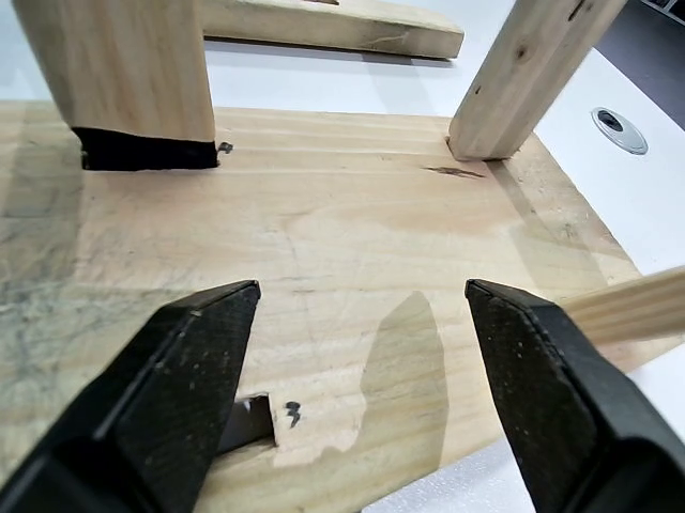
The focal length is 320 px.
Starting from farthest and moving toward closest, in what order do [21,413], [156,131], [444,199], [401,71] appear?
[401,71] → [444,199] → [156,131] → [21,413]

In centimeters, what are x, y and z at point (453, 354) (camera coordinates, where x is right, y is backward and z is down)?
(3.5, -11.5, 2.9)

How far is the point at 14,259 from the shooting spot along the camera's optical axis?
0.324 feet

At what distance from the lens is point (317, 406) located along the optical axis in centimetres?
9.5

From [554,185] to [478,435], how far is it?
0.148 meters

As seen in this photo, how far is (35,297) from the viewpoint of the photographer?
0.095 meters

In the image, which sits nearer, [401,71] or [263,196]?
[263,196]

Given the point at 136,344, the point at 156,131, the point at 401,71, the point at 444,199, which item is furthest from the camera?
the point at 401,71

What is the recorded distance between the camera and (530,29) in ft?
0.433

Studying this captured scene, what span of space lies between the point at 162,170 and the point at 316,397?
102 millimetres

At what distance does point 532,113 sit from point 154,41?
0.160 meters

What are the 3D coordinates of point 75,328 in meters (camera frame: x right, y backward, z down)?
(-0.080, -0.093, 0.016)

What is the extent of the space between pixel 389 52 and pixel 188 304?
0.773 feet

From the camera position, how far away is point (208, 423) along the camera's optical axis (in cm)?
7.3

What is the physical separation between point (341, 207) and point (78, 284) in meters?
0.092

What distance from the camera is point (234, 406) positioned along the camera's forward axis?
0.092 meters

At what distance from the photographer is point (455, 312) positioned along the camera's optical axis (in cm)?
12.4

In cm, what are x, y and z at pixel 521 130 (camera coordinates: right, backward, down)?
(8.6, -16.8, -7.3)

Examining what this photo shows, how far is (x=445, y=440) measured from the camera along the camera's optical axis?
10.1 cm

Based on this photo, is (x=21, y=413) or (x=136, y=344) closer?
(x=136, y=344)

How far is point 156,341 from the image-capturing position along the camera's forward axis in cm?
6.1

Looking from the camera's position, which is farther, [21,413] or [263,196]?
[263,196]
